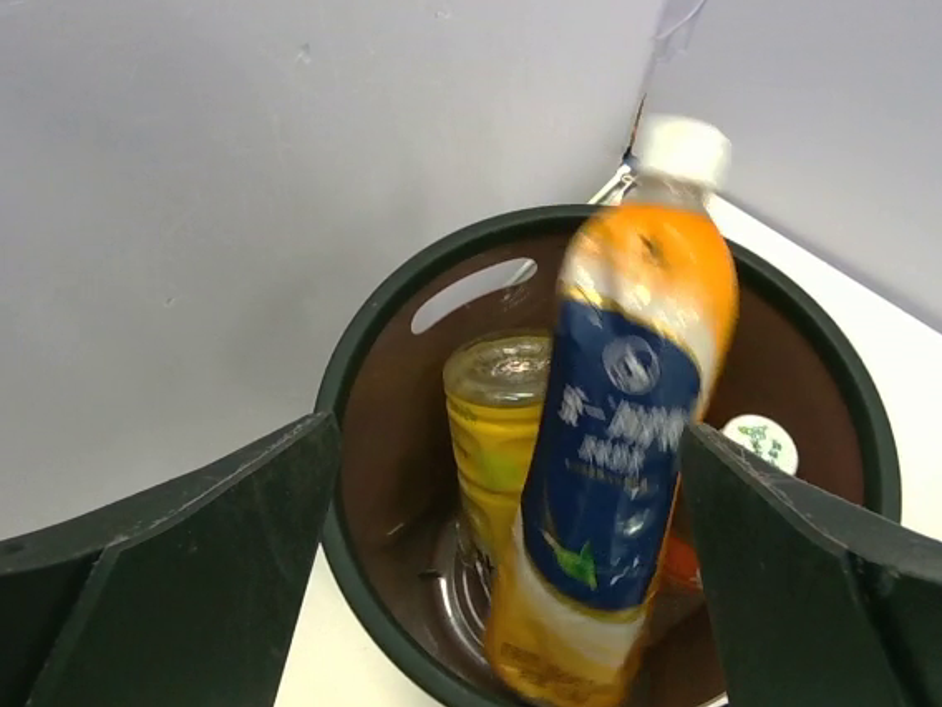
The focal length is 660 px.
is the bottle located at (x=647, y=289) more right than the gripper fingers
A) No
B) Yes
B

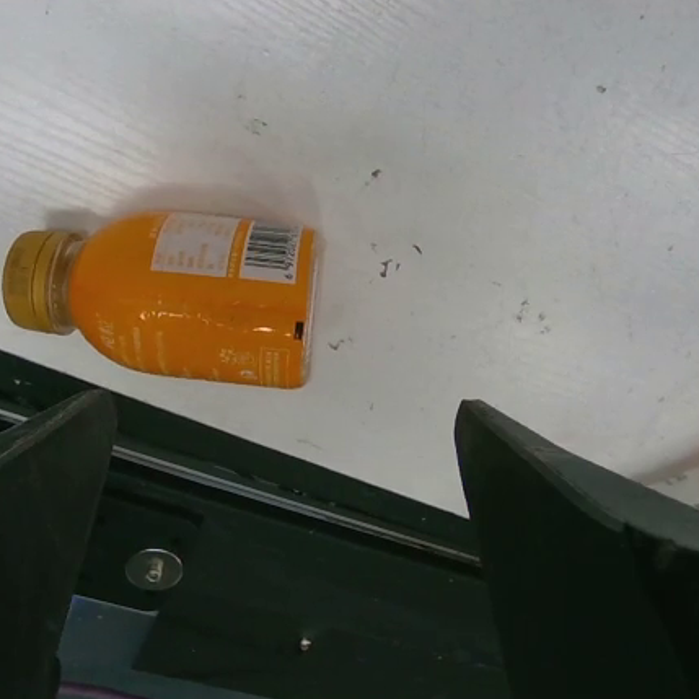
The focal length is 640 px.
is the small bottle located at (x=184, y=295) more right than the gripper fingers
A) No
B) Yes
A

